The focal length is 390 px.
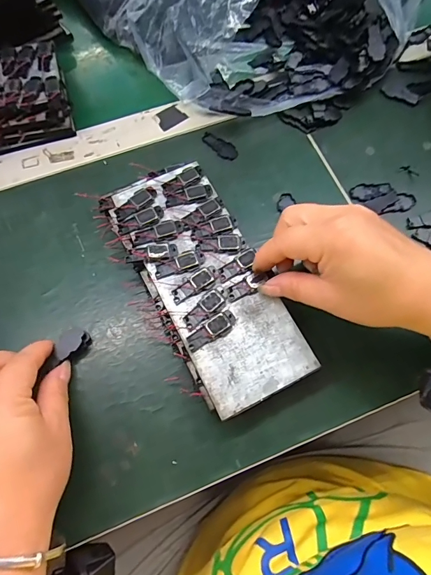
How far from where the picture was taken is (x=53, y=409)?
0.25m

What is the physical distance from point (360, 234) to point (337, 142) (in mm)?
190

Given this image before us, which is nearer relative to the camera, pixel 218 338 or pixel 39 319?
pixel 218 338

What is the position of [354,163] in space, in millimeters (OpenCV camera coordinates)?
(132, -118, 368)

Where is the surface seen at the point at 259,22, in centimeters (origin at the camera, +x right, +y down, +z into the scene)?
(4.9, -29.5, 43.0)

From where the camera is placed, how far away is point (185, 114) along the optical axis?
15.12 inches

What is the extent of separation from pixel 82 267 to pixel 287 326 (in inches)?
6.99

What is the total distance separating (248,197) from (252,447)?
20.9 cm

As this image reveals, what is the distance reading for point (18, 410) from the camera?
0.736ft

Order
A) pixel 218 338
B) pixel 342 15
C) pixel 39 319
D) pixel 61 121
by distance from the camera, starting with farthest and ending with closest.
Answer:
pixel 342 15 > pixel 61 121 > pixel 39 319 > pixel 218 338

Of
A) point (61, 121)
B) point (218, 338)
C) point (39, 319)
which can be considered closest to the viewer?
point (218, 338)

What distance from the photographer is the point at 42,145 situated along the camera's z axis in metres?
0.37

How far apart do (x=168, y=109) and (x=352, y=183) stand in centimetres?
19.5

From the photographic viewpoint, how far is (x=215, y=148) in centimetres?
36.9

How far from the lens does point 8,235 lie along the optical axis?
33.7 centimetres

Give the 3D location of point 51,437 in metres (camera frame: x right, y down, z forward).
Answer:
(-0.100, 0.091, 0.234)

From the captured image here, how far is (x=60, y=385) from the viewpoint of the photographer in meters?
0.27

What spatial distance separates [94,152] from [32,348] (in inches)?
7.78

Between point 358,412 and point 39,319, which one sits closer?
point 358,412

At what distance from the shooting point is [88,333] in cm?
30.4

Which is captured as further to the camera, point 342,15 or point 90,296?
point 342,15

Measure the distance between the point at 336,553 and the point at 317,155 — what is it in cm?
32.4

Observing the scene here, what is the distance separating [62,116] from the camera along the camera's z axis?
35.8 centimetres
